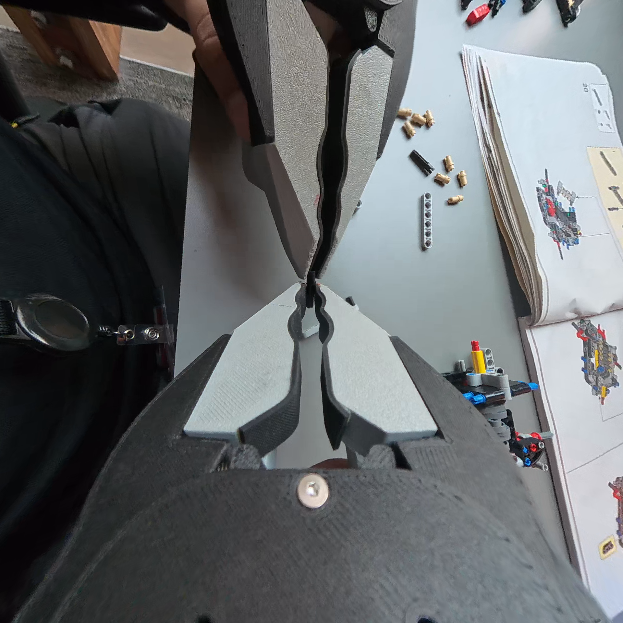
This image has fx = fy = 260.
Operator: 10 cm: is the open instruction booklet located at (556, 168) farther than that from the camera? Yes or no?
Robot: Yes
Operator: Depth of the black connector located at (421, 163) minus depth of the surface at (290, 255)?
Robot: ~8.3 cm
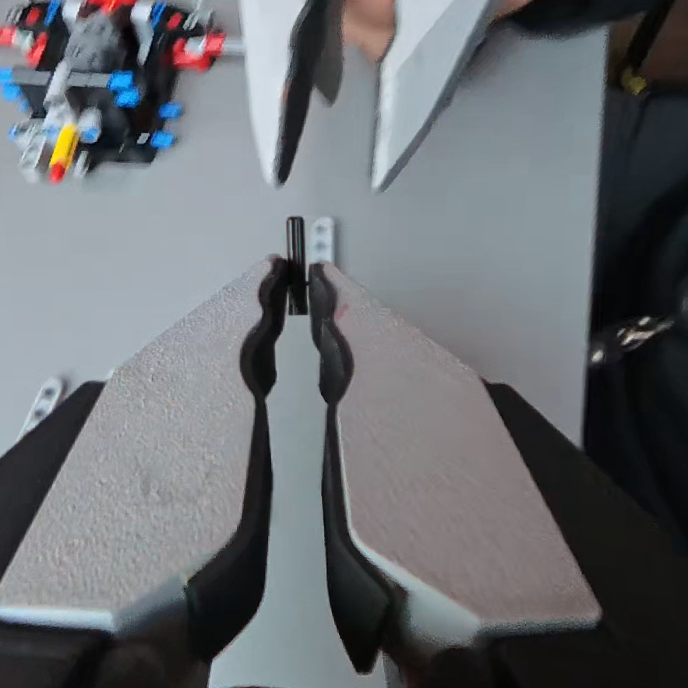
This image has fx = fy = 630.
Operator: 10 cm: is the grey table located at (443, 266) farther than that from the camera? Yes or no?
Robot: Yes
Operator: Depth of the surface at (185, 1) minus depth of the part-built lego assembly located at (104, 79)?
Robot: ~7.6 cm
